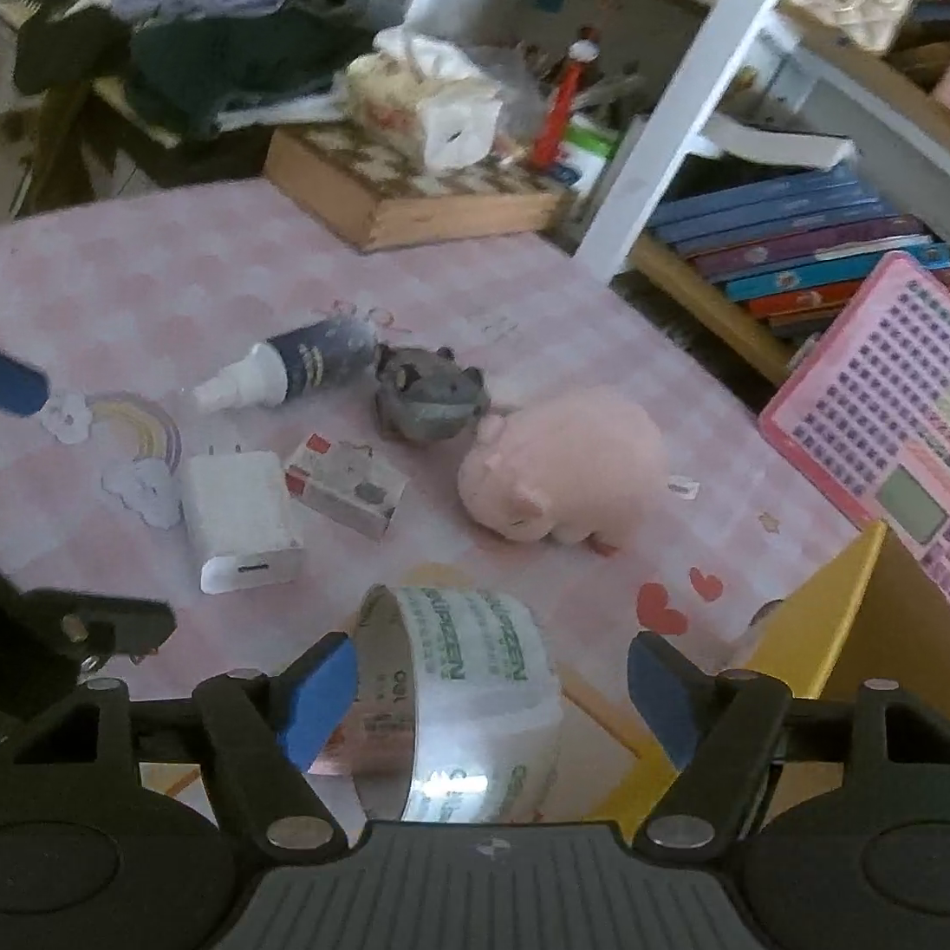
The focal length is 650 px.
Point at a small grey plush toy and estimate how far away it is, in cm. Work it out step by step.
Position in the image: (426, 396)
Opposite edges: (376, 393), (487, 393)
Span in the image = 487 − 376 = 111 px
True span ≈ 5.6 cm
Depth = focal length × true span / span in the image = 650 × 5.6 / 111 = 32.8 cm
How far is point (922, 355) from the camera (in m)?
0.463
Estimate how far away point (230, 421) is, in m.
0.303
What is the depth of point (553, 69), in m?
0.731
